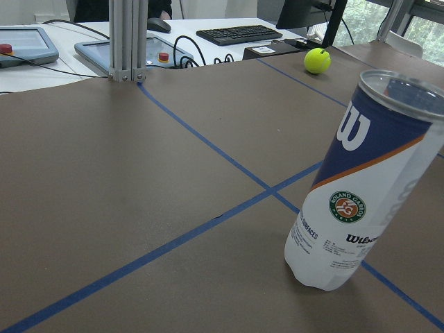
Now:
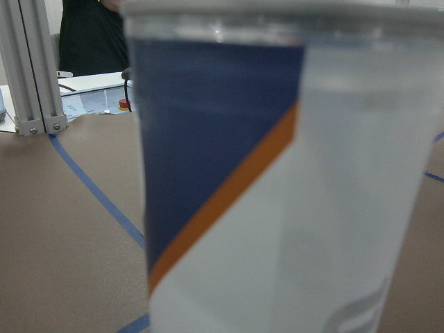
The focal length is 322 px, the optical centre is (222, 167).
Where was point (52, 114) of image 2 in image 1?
[137, 66]
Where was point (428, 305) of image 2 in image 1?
[401, 207]
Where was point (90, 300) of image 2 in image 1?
[217, 190]
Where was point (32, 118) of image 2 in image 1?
[125, 68]
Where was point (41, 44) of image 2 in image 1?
[141, 11]
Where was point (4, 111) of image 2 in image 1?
[57, 54]
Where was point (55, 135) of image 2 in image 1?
[141, 83]
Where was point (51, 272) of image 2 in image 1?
[187, 174]
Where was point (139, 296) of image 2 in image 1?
[244, 190]
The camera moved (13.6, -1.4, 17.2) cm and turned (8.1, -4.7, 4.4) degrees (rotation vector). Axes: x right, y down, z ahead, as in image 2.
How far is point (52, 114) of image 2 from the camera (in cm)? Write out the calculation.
In image 1: (137, 66)
Lens distortion: small
Corrected for the turn = (137, 66) rotated by (-8.1, 4.7, -4.4) degrees = (162, 121)
Disparity in x = 162 - 52 = 110 px
Pixels from centre = 162 - 222 = -60 px
Depth = (focal length * move right - pixels from centre * move ahead) / disparity = (322 * 13.6 - (-60) * 17.2) / 110 = (4379.2 - (-1032)) / 110 = 5411.2 / 110 = 49.2 cm
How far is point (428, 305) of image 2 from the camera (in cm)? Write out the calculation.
In image 1: (401, 207)
Lens distortion: small
Corrected for the turn = (401, 207) rotated by (-8.1, 4.7, -4.4) degrees = (447, 242)
Disparity in y = 242 - 305 = -63 px
Pixels from centre = 242 - 167 = 75 px
Depth = (focal length * move down - pixels from centre * move ahead) / disparity = (322 * (-1.4) - 75 * 17.2) / (-63) = (-450.8 - 1290) / (-63) = -1740.8 / (-63) = 27.6 cm
